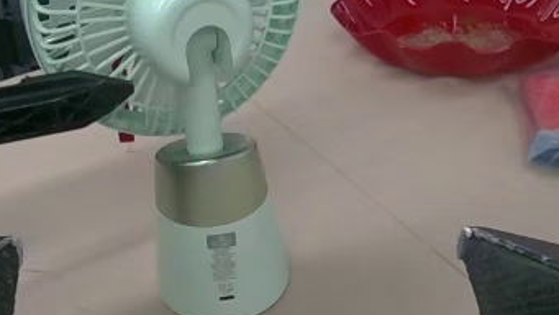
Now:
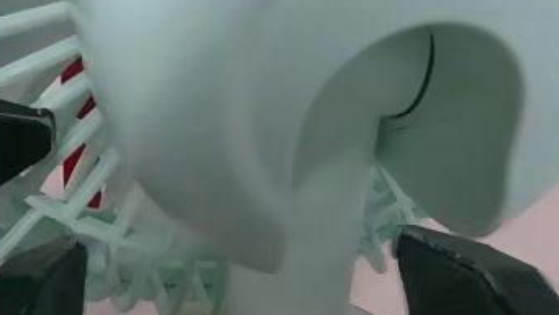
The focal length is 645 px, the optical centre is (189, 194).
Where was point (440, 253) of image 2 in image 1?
on the gripper
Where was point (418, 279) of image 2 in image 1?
on the gripper
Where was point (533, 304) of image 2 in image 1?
on the gripper
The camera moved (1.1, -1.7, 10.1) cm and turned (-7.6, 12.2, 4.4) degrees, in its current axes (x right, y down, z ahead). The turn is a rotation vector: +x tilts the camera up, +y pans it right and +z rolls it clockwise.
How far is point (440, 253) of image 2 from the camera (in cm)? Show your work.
Match in image 1: it moves with the camera, so can't triangulate
Depth by eye ≈ 8.6 cm
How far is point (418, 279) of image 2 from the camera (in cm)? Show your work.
Match in image 1: it moves with the camera, so can't triangulate
Depth by eye ≈ 9.8 cm
